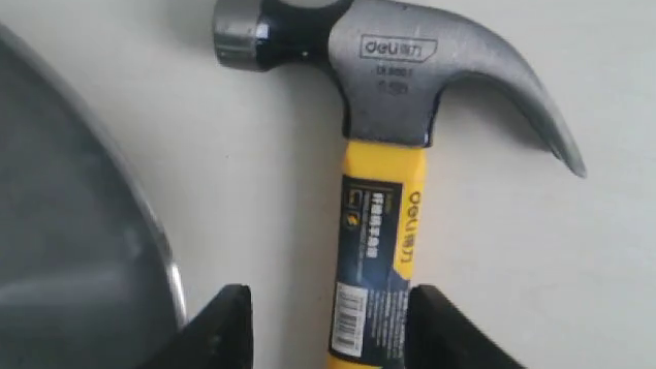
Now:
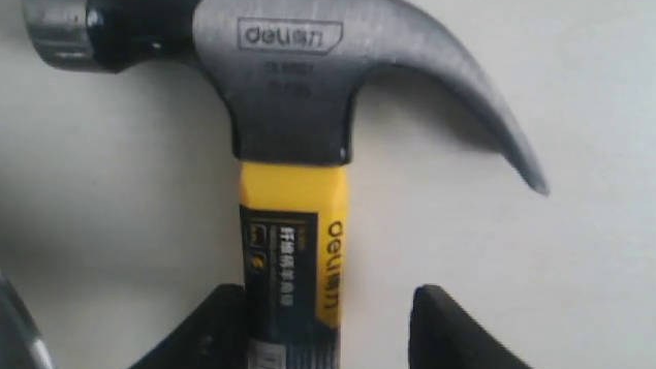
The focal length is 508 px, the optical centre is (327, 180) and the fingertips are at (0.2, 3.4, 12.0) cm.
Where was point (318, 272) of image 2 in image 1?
[399, 231]
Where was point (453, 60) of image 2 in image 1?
[517, 71]
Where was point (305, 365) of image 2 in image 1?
[381, 308]
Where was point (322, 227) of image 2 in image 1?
[405, 195]
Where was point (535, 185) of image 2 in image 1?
[575, 168]
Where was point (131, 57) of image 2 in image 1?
[281, 60]
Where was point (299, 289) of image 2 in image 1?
[382, 244]
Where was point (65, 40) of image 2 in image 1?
[238, 46]
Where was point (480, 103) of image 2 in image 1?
[534, 103]
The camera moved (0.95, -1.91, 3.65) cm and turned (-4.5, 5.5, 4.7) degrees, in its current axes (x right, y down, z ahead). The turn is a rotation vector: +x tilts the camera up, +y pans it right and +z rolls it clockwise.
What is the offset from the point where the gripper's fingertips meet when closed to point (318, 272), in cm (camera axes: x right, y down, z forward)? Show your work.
Same point in image 1: (399, 231)
Lens distortion: small
Without the rotation = (399, 231) rotated by (4.5, -5.5, -4.7) degrees = (352, 187)
Parallax in y = 187 - 272 = -85 px
Pixels from centre = 187 - 180 = 7 px
Depth = (focal length * move down - pixels from centre * move ahead) / parallax = (508 * (-1.91) - 7 * 3.65) / (-85) = (-970.28 - 25.55) / (-85) = -995.83 / (-85) = 11.7 cm
Right of the camera = (x - centre x) * depth / focal length = (318 - 327) * 11.7 / 508 = -0.2 cm
Down from the camera = (y - centre y) * depth / focal length = (272 - 180) * 11.7 / 508 = 2.1 cm
From the fingertips = (right, down, depth) - fingertips = (-0.2, 2.1, 11.7) - (0.2, 3.4, 12.0) = (-0.4, -1.3, -0.3) cm
If I closed now, would that point be between the fingertips? maybe
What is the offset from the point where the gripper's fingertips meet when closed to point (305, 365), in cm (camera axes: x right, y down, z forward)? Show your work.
Same point in image 1: (381, 308)
Lens distortion: small
Without the rotation = (381, 308) rotated by (4.5, -5.5, -4.7) degrees = (340, 263)
Parallax in y = 263 - 365 = -102 px
Pixels from centre = 263 - 180 = 83 px
Depth = (focal length * move down - pixels from centre * move ahead) / parallax = (508 * (-1.91) - 83 * 3.65) / (-102) = (-970.28 - 302.95) / (-102) = -1273.23 / (-102) = 12.5 cm
Right of the camera = (x - centre x) * depth / focal length = (305 - 327) * 12.5 / 508 = -0.5 cm
Down from the camera = (y - centre y) * depth / focal length = (365 - 180) * 12.5 / 508 = 4.6 cm
From the fingertips = (right, down, depth) - fingertips = (-0.5, 4.6, 12.5) - (0.2, 3.4, 12.0) = (-0.7, 1.2, 0.5) cm
If I closed now, would that point be between the fingertips? maybe
